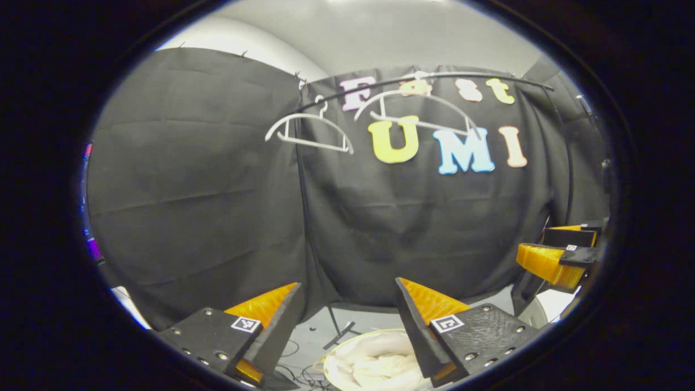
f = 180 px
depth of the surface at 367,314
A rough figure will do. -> roughly 98 cm
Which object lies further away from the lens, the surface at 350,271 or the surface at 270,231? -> the surface at 350,271
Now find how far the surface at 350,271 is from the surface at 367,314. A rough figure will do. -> roughly 41 cm
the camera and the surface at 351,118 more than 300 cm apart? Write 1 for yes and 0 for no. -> 0
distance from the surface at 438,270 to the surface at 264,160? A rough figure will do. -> roughly 125 cm
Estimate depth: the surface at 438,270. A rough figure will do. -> roughly 87 cm
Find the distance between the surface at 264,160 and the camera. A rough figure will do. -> roughly 93 cm
